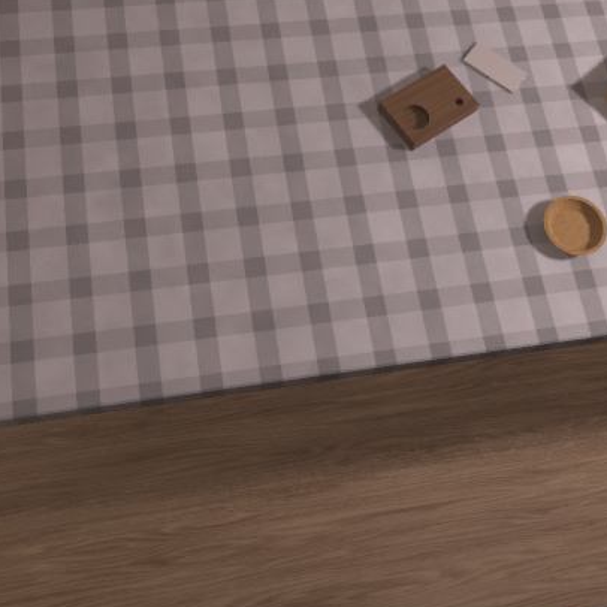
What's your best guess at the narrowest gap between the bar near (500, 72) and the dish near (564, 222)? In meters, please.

0.130 m.

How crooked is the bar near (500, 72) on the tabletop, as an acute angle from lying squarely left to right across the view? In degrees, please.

36°.

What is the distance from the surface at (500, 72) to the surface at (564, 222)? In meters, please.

0.179 m.

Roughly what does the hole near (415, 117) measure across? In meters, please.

0.029 m.

